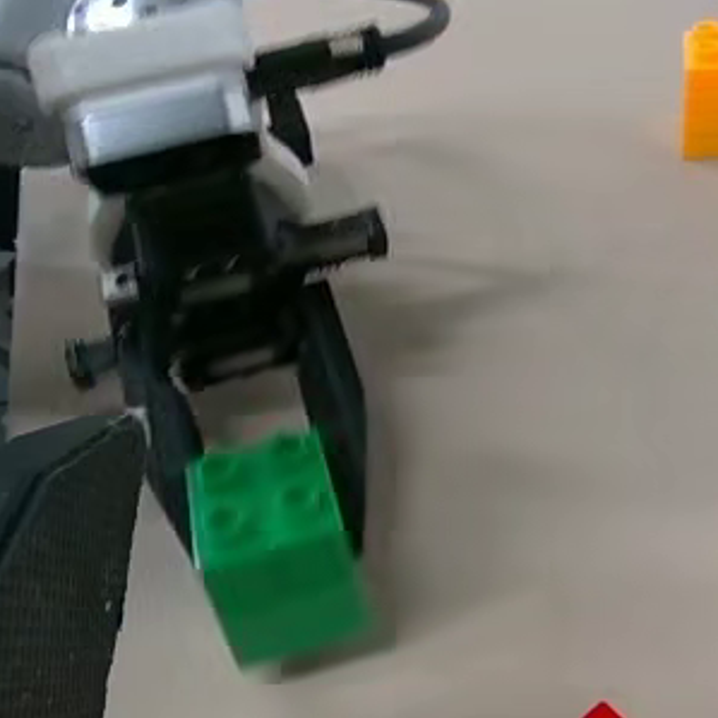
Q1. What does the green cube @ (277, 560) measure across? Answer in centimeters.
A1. 3.0 cm

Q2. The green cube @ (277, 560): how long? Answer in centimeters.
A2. 4.8 cm

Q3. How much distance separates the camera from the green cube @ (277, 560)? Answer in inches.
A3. 7.8 in

